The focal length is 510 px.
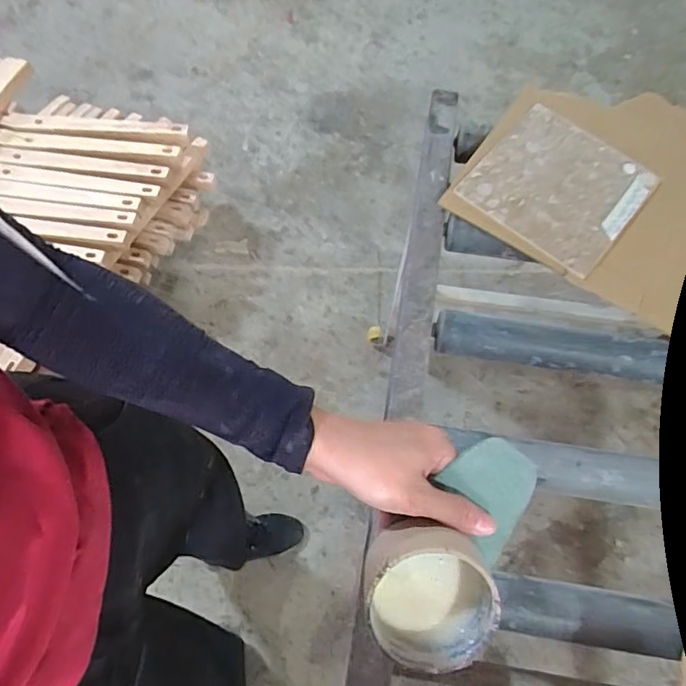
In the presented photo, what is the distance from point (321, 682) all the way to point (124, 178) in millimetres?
1162

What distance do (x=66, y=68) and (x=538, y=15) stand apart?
1.445m

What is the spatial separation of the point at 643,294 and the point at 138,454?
1.929 feet

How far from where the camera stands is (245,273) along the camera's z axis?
140.7 centimetres

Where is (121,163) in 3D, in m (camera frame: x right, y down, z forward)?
(-0.487, -0.396, 1.129)

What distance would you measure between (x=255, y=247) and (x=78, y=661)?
1208 millimetres

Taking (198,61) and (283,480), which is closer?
(283,480)

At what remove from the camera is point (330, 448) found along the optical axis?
321 mm

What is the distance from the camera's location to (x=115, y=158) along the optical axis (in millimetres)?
1137

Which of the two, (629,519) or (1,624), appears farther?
(629,519)

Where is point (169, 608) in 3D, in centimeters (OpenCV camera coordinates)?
(-27.2, 41.7, 80.4)

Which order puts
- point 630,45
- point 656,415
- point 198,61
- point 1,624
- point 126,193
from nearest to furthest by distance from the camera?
1. point 1,624
2. point 126,193
3. point 656,415
4. point 630,45
5. point 198,61

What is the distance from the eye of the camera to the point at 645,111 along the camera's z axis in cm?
67.1

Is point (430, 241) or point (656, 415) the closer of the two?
point (430, 241)

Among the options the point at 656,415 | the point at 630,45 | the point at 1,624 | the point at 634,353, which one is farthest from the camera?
the point at 630,45

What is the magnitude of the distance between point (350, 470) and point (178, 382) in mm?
123

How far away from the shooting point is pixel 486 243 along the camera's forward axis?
2.175 ft

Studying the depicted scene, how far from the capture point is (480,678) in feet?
1.720

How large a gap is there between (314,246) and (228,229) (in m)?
0.259

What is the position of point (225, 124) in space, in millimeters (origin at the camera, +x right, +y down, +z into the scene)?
(-367, -681, 1601)

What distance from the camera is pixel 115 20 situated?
175.1 centimetres

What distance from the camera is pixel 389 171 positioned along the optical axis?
4.858 feet

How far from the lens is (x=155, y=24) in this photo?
1729 mm
